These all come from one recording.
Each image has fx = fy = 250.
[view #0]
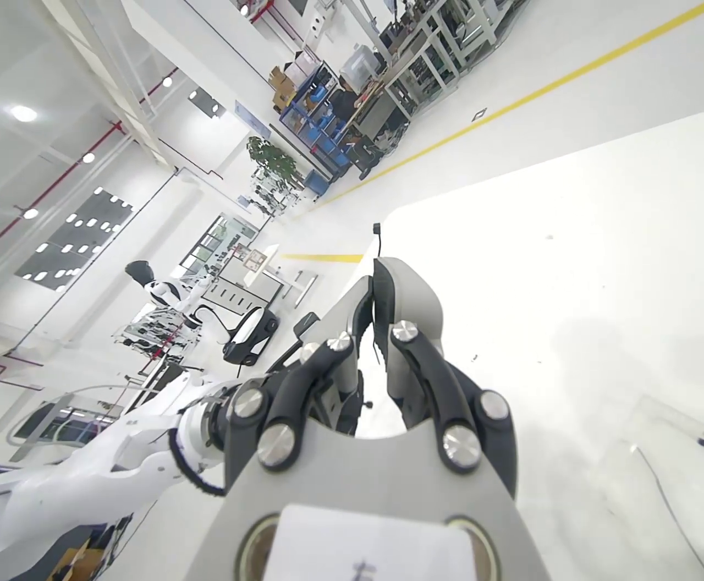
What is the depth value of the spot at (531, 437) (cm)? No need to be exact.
25cm
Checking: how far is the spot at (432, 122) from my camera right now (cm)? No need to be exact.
310cm
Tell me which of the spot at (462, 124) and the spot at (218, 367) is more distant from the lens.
The spot at (218, 367)
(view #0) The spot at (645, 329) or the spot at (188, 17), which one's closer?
The spot at (645, 329)
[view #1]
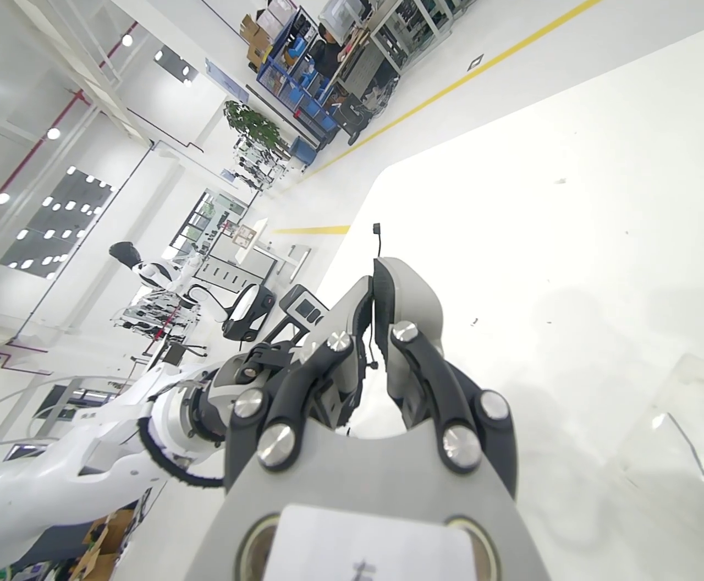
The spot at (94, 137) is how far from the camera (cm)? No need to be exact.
514cm
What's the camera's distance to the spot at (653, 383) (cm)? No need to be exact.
18cm
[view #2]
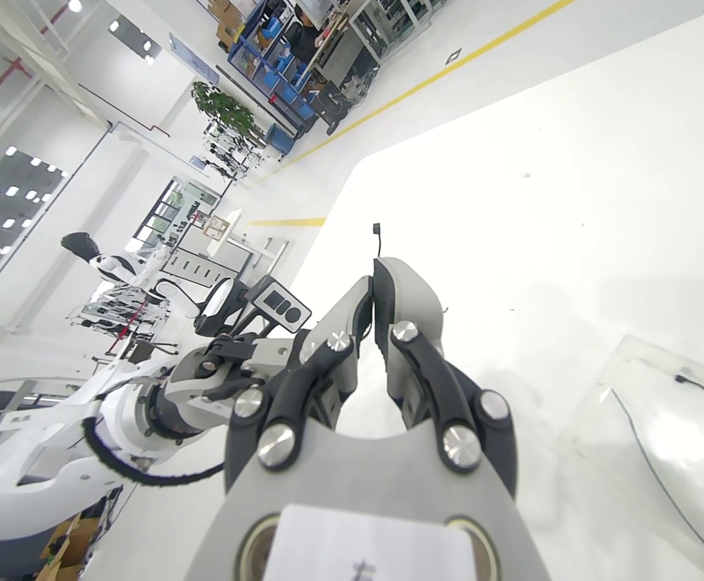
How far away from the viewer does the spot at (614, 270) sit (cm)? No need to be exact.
22cm
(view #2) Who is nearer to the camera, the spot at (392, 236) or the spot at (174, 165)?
The spot at (392, 236)
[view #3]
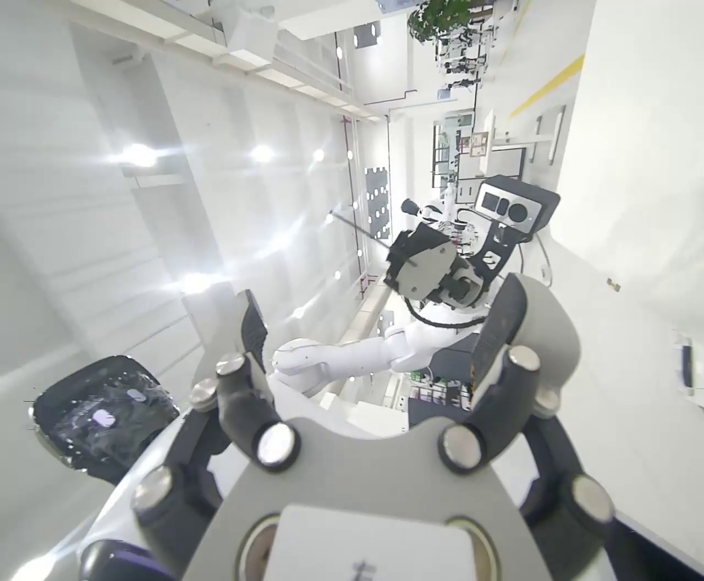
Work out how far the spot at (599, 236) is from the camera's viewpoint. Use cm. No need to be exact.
39cm
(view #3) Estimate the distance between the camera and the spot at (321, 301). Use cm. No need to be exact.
644cm
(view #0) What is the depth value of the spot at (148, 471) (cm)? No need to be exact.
25cm
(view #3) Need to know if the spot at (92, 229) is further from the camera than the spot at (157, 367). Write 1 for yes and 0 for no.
0
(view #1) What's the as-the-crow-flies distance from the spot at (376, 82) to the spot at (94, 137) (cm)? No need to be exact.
607cm
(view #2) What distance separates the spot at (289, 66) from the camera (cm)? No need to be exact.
398cm
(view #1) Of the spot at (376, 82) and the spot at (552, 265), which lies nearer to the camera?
The spot at (552, 265)
